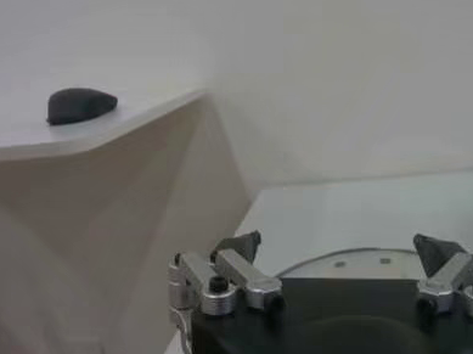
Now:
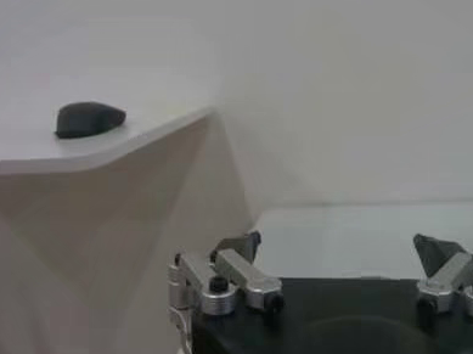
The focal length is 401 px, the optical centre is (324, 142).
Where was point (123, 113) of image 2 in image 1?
[114, 98]
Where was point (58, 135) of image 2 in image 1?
[50, 122]
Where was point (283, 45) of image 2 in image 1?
[272, 23]
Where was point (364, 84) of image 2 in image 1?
[354, 59]
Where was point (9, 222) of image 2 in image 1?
[9, 213]
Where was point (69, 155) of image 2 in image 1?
[61, 138]
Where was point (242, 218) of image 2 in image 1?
[240, 197]
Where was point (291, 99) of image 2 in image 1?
[282, 77]
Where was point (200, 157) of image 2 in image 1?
[194, 140]
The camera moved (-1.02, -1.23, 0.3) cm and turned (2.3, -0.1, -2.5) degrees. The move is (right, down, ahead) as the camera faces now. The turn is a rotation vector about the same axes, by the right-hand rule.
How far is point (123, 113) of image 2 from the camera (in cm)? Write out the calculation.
In image 1: (114, 98)
Lens distortion: small
With the camera's turn undone = (114, 98) rotated by (-2.3, 0.1, 2.5) degrees = (117, 105)
Shift in y = 105 - 113 = -8 px, too small to triangulate
Depth: about 56.6 cm
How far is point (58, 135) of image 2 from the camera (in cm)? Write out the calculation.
In image 1: (50, 122)
Lens distortion: small
With the camera's turn undone = (50, 122) rotated by (-2.3, 0.1, 2.5) degrees = (52, 126)
Shift in y = 126 - 135 = -9 px, too small to triangulate
Depth: about 48.7 cm
